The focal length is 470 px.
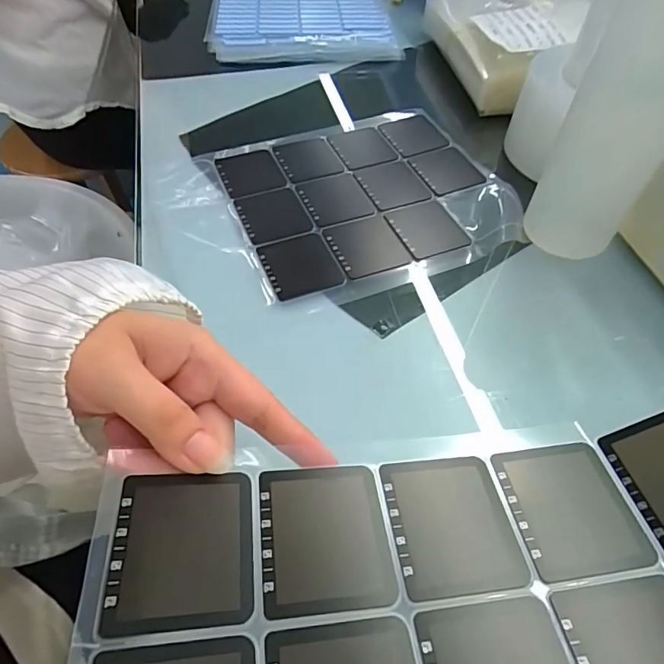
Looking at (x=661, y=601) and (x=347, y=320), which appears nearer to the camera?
(x=661, y=601)

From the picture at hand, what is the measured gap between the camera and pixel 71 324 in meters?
0.193

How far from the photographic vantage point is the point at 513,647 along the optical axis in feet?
0.545

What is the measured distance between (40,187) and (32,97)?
0.614 ft

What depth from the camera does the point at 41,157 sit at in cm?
133.8

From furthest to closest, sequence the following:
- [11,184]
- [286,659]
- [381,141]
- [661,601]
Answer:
1. [11,184]
2. [381,141]
3. [661,601]
4. [286,659]

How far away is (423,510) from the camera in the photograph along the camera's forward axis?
19.9 centimetres

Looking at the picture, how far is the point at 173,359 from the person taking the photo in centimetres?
20.3

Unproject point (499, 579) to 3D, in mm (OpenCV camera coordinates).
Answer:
(64, 95, 181)

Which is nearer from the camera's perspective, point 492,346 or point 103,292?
point 103,292

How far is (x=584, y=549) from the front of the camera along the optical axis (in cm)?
19.0

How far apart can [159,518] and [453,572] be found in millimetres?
117

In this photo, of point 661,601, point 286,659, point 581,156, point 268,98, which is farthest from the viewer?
point 268,98

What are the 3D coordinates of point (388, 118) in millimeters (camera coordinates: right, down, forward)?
(55, -206, 457)

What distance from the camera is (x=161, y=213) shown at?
0.370 metres

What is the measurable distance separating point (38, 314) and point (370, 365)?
7.48 inches

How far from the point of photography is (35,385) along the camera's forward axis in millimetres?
189

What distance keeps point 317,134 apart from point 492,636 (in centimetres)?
39.6

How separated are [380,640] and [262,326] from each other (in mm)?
200

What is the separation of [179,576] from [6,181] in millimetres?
723

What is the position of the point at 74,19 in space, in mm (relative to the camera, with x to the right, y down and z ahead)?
(-416, -505, 764)

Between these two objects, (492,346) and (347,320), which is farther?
(492,346)

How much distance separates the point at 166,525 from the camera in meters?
0.190
